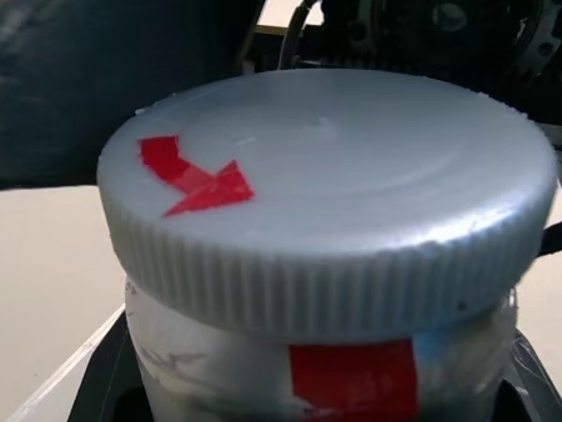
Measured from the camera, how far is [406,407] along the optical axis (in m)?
0.061

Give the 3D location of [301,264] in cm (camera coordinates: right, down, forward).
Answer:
(0.2, 0.5, 5.0)

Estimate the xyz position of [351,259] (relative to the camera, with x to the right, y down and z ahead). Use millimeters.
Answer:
(7, 5, 50)

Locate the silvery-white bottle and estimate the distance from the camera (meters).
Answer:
[342, 383], 0.059 meters

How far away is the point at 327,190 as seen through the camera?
0.058m

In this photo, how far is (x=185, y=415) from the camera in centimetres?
6.8

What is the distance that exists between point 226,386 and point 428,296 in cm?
2.8

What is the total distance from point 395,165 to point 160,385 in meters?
0.045

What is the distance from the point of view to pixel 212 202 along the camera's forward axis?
0.058m

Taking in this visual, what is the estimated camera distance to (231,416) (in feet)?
0.207

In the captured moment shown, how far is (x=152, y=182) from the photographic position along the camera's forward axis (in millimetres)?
63

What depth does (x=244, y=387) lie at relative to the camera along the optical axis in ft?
0.199

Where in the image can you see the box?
[49,413]

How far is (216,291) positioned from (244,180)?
14 mm

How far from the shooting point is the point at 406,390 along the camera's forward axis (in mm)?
60

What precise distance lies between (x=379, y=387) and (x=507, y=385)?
3.2 centimetres
